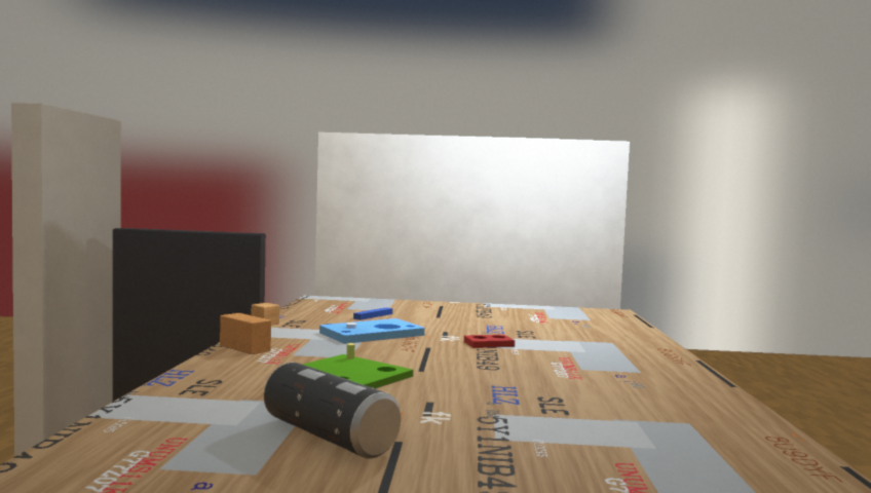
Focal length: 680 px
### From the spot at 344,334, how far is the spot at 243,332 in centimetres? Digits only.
14.5

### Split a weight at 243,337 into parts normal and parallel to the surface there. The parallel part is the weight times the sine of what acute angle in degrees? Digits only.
90

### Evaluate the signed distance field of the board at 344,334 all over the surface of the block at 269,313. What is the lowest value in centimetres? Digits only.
9.5

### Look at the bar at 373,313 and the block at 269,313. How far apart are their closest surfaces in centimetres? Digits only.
12.9

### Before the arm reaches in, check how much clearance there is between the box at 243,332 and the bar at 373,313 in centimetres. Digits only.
24.9

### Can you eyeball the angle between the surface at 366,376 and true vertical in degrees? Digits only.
90

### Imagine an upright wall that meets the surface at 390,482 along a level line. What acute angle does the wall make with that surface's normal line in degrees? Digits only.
0

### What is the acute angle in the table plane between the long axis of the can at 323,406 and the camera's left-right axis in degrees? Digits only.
44

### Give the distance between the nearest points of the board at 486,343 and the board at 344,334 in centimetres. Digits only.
6.8

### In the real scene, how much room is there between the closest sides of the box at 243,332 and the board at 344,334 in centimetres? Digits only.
10.8

